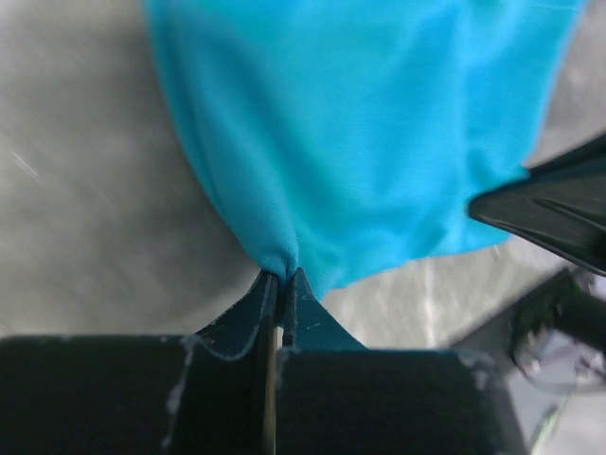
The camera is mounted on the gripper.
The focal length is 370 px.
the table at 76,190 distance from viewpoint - 11.8 cm
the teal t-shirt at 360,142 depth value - 15.7 cm
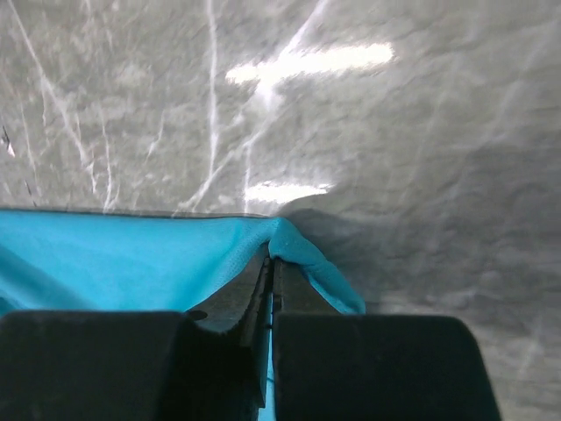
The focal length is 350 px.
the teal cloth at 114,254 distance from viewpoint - 22.6 cm
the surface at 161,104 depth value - 16.2 cm
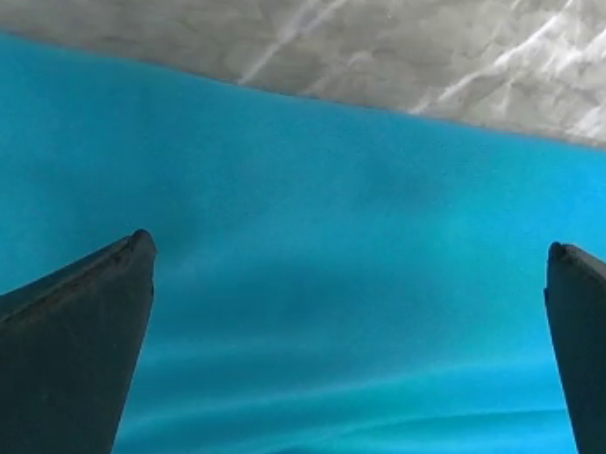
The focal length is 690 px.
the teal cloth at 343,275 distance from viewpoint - 22.5 cm
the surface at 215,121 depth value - 19.8 cm
